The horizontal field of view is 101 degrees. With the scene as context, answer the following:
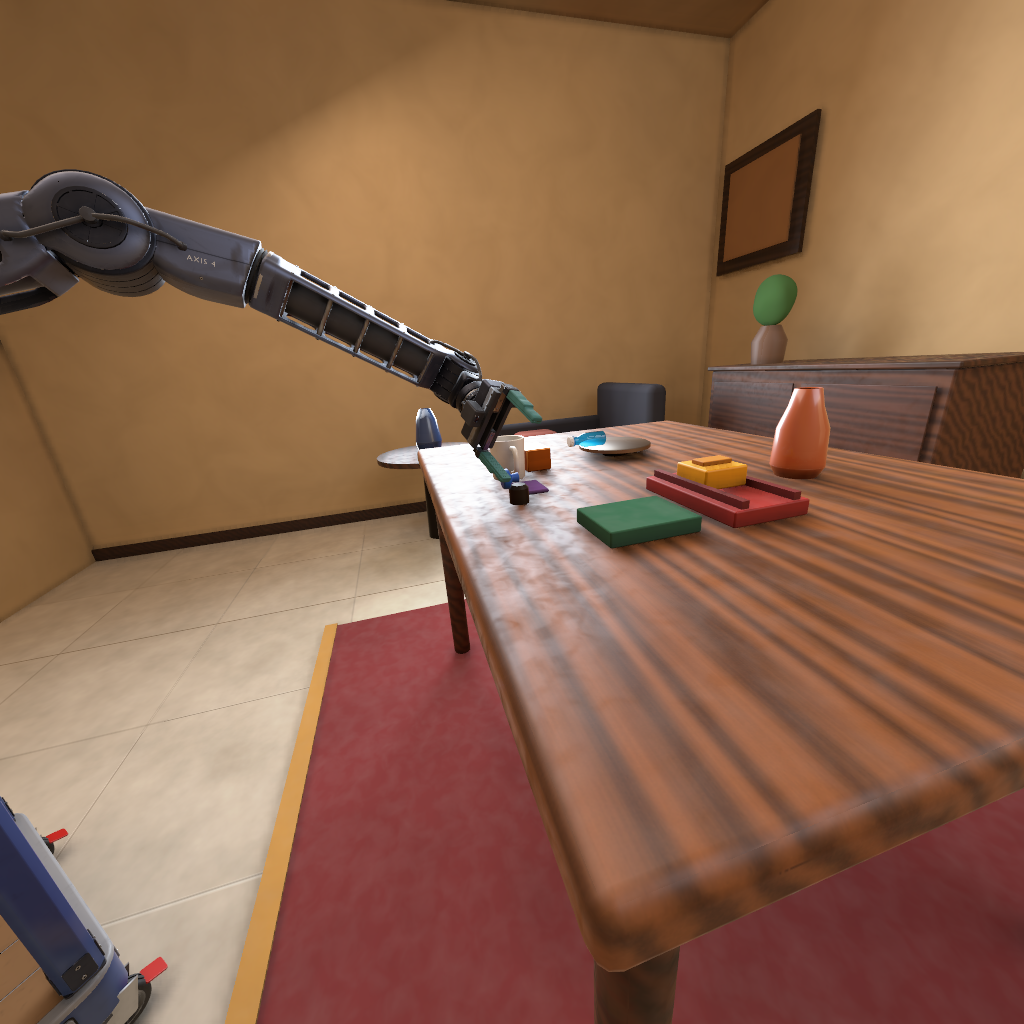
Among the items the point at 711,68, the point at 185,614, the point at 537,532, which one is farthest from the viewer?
the point at 711,68

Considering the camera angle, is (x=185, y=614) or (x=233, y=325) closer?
(x=185, y=614)

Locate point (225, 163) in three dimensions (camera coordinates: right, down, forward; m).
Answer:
(-1.601, -1.948, 2.330)

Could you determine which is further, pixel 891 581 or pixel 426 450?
pixel 426 450

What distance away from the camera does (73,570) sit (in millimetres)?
2539

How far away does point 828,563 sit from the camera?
1.554ft

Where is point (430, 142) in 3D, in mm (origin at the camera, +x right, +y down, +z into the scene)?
(-499, -2263, 2553)

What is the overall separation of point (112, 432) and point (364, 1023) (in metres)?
3.188

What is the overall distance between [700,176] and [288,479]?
3687mm

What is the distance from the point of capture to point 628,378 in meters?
3.369

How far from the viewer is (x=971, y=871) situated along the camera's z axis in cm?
81.9

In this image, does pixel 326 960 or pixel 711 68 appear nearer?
pixel 326 960

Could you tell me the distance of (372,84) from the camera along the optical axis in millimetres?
2398

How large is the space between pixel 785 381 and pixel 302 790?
254.9 centimetres

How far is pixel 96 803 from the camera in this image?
1.107 meters

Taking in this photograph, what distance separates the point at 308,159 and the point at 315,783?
3.134 metres

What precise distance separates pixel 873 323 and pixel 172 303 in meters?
3.971

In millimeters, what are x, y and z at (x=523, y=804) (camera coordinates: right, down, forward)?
(28, 706, 1006)

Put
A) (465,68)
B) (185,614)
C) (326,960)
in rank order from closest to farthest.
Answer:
(326,960)
(185,614)
(465,68)

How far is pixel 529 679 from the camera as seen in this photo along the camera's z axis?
0.333 m

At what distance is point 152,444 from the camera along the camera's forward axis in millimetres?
2633

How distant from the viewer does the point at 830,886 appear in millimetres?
812

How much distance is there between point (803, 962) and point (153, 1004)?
1.137 meters
